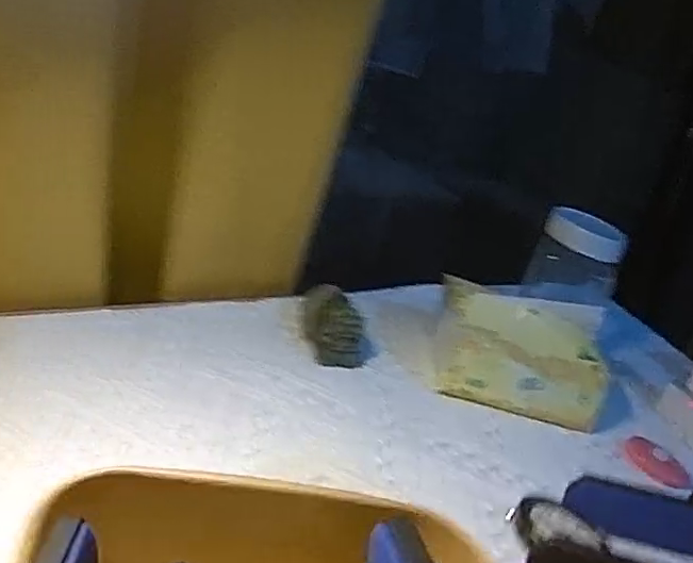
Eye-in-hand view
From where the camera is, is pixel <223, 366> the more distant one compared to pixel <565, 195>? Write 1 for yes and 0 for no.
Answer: 0
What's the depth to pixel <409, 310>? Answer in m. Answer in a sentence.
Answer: Seen from the camera, pixel <409, 310> lies at a depth of 0.534 m.
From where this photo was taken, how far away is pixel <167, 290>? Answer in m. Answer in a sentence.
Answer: Measured from the camera, pixel <167, 290> is 0.446 m away.
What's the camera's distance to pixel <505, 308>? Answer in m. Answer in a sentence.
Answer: The distance from the camera to pixel <505, 308> is 0.438 m.
